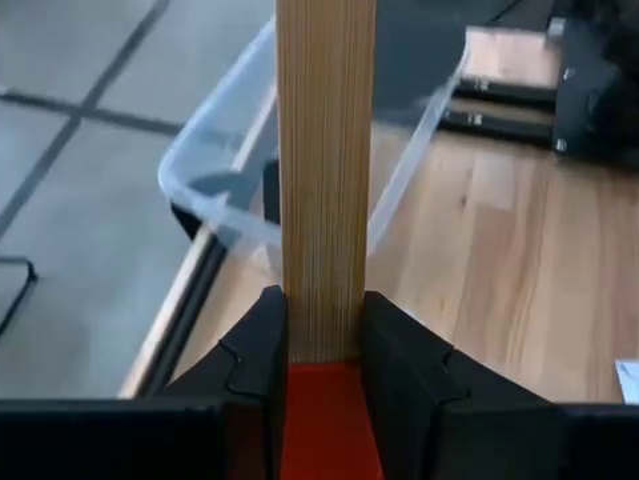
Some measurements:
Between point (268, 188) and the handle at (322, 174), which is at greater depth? point (268, 188)
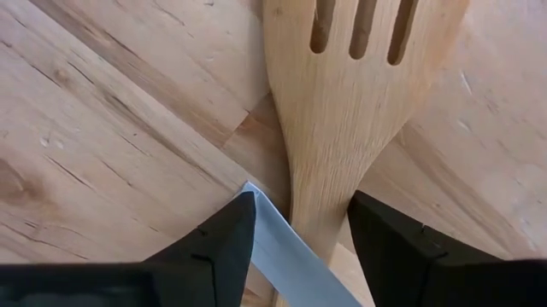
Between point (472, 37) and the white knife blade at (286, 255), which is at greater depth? white knife blade at (286, 255)
